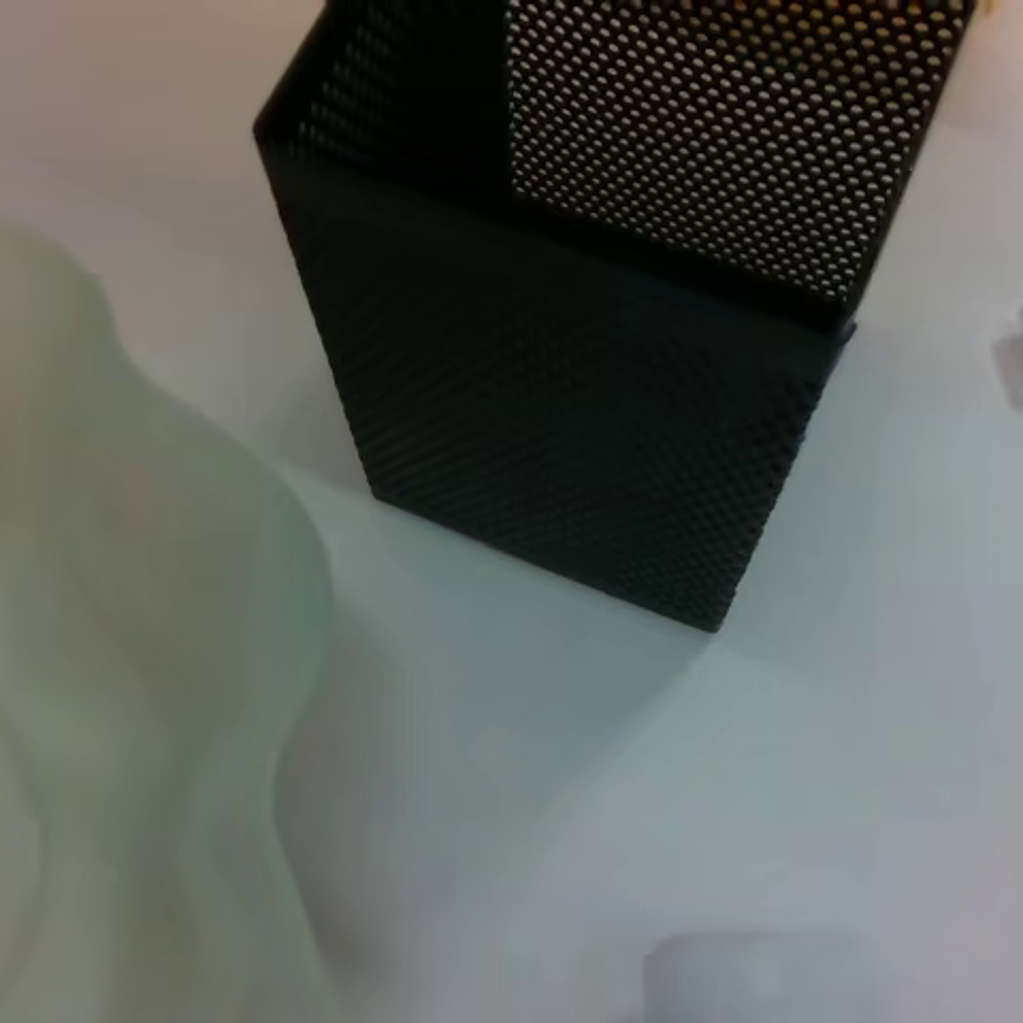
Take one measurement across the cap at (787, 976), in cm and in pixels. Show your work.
Physical size ≈ 3.9 cm
Edge pixels: (644, 976), (881, 976)
Size in the image = 881 - 644 = 237 px
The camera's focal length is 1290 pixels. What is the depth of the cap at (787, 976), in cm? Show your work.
Depth = focal length * physical size / size in the image = 1290 * 3.9 / 237 = 21.2 cm
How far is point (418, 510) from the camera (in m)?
0.25
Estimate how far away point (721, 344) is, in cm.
15.2
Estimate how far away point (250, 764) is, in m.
0.20
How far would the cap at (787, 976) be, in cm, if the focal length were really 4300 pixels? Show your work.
Depth = focal length * physical size / size in the image = 4300 * 3.9 / 237 = 70.8 cm
